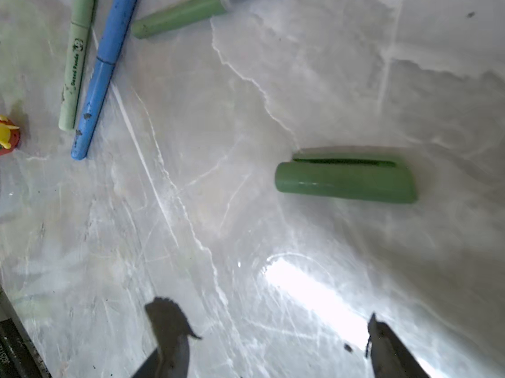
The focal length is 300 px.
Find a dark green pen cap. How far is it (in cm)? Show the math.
Pixel: (362, 176)
Endpoints: (277, 168), (414, 181)
Apparent span = sqrt((414 - 277)^2 + (181 - 168)^2) = 138 px
Actual span ≈ 5.6 cm
Distance = focal length * actual span / apparent span = 300 * 5.6 / 138 = 12.2 cm
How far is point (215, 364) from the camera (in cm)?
17.3
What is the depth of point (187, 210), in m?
0.18
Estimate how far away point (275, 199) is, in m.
0.15
